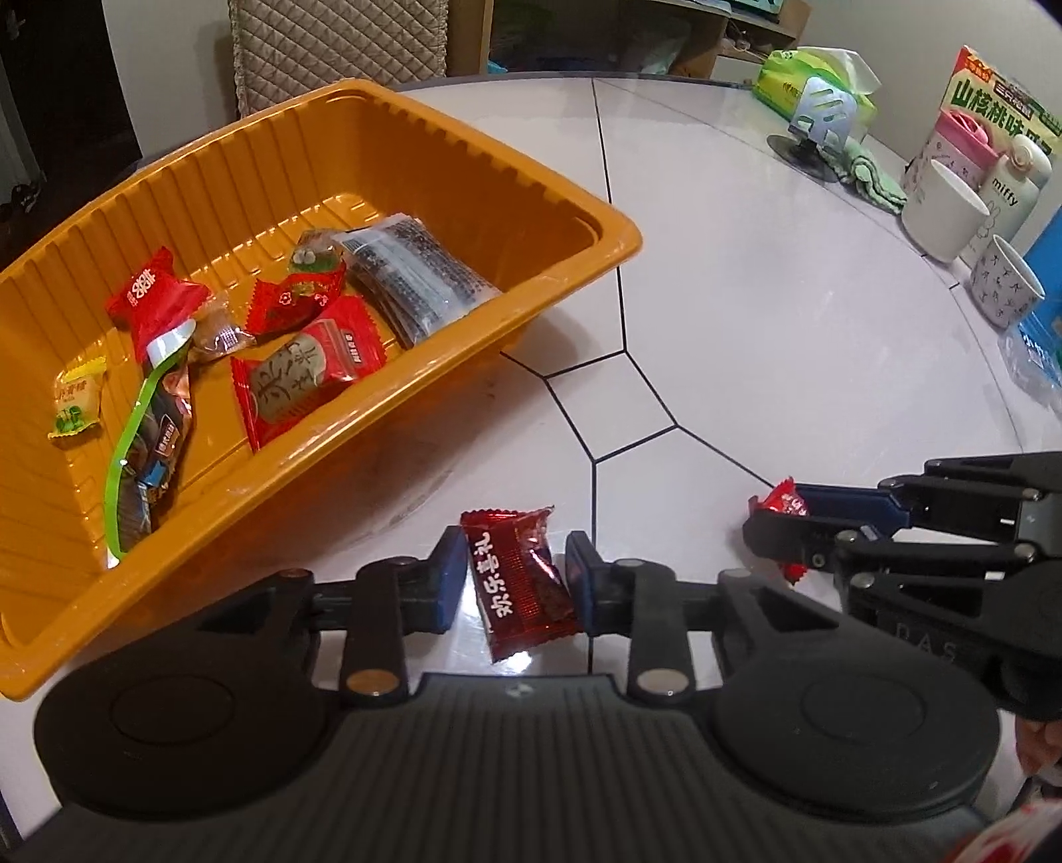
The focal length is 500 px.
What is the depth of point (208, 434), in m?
0.18
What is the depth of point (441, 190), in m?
0.23
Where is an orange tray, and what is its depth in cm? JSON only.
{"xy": [424, 372], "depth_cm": 13.1}
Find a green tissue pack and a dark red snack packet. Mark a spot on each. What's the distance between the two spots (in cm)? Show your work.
Green tissue pack: at (820, 68), depth ~ 40.7 cm
Dark red snack packet: at (521, 585), depth ~ 14.3 cm
Difference across the image ~ 61.0 cm
Depth difference = 40.7 - 14.3 = 26.4 cm
Distance = sqrt(difference across the image**2 + depth difference**2) = sqrt(61.0**2 + 26.4**2) = 66.5 cm
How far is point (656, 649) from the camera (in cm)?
6.8
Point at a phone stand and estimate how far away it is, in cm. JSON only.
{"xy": [819, 119], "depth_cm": 35.1}
